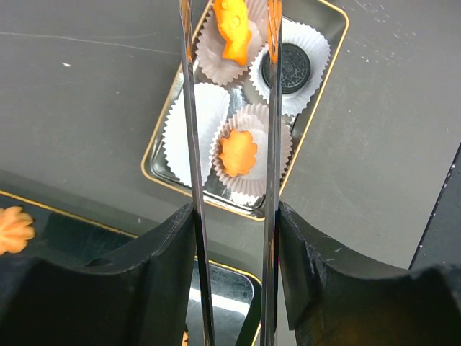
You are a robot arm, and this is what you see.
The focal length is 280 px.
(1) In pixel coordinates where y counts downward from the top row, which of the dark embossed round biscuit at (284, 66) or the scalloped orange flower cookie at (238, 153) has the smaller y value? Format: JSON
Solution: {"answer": "the dark embossed round biscuit"}
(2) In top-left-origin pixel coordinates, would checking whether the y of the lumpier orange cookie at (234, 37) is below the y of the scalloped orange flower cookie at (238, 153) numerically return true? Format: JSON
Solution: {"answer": "yes"}
